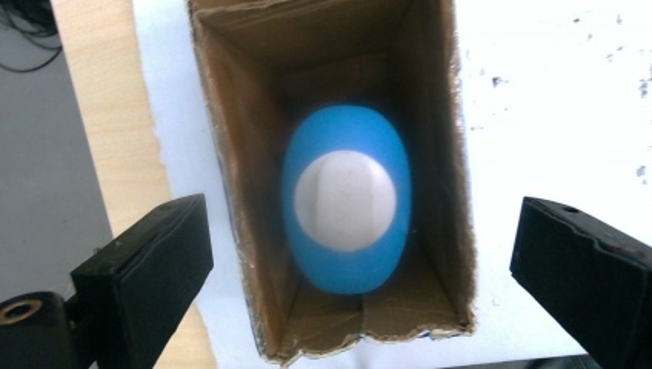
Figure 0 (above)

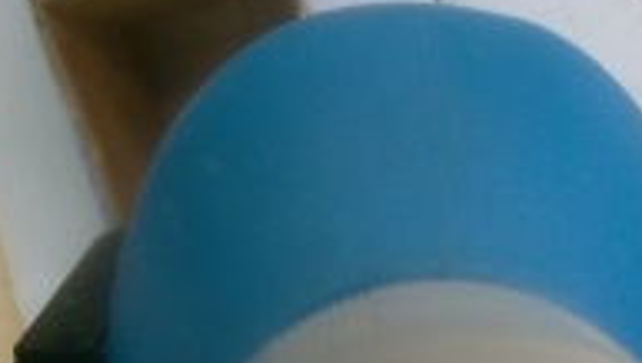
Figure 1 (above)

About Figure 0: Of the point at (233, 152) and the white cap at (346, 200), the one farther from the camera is the point at (233, 152).
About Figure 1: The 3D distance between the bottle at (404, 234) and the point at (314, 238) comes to 10mm.
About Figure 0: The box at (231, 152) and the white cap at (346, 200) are 66mm apart.
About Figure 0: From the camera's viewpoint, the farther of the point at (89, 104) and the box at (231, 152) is the point at (89, 104).
